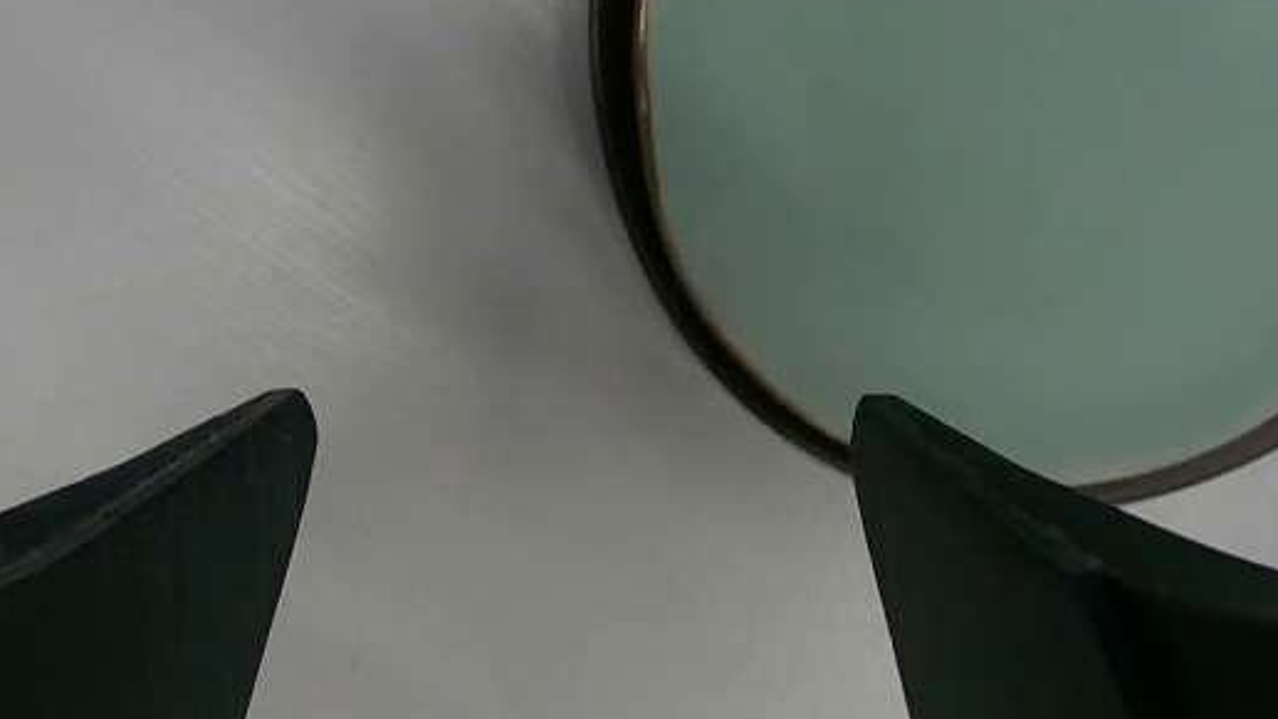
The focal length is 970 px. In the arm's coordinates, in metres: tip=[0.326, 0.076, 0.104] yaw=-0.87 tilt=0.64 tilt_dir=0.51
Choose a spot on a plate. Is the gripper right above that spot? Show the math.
Plate: pixel (1009, 1)
Spot straight below the gripper: (545, 280)
Gap right in the image ≈ 0.099 m
Gap up in the image ≈ 0.065 m
Image right, in the arm's axes = (cos(yaw), sin(yaw)) = (cos(-0.87), sin(-0.87)) = (0.645, -0.764)
Image up, in the arm's axes = (-sin(yaw), cos(yaw)) = (0.764, 0.645)
Move = gap right × image right + gap up × image up = 0.099 × (0.645, -0.764) + 0.065 × (0.764, 0.645) = (0.114, -0.034) m
Target = tip + move = (0.326, 0.076) + (0.114, -0.034) = (0.440, 0.042) m
Distance to move = √(0.114² + (-0.034)²) = 0.119 m
Lined up (within 0.02 m)? 0.119 ≥ 0.02, so no
